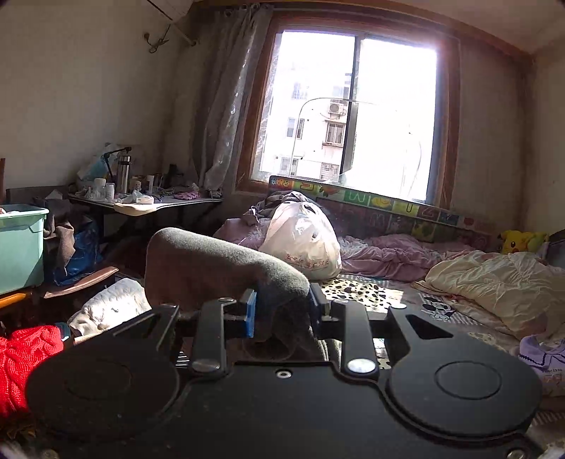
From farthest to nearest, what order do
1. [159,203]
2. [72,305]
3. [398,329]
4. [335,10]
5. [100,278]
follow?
[335,10] → [159,203] → [100,278] → [72,305] → [398,329]

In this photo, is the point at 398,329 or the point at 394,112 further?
the point at 394,112

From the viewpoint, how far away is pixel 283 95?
178.8cm

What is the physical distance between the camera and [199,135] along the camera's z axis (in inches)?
69.03

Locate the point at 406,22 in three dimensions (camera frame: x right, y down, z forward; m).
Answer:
(0.971, -1.616, 1.416)

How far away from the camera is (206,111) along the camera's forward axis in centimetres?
172.1

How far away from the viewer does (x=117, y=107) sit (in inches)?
53.66

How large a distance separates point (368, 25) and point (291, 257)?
1.846 m

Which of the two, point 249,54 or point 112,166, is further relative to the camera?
point 249,54

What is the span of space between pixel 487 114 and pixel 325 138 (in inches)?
52.05

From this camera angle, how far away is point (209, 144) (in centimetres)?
172.7

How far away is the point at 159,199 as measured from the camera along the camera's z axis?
1355 mm

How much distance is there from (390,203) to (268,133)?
99.7cm

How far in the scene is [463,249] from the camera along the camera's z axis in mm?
1347

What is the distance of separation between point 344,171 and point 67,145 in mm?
1797

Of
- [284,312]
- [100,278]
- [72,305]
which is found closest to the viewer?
[284,312]

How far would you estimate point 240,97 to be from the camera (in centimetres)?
169.1

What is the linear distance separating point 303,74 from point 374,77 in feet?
1.746

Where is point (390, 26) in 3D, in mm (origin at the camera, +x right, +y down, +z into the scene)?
(841, -1577, 1479)

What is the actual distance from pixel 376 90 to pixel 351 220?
99.2 centimetres

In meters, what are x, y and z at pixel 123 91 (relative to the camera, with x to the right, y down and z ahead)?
(-1.088, -0.923, 1.371)

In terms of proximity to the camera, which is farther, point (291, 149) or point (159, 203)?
point (291, 149)

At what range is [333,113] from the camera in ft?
5.751
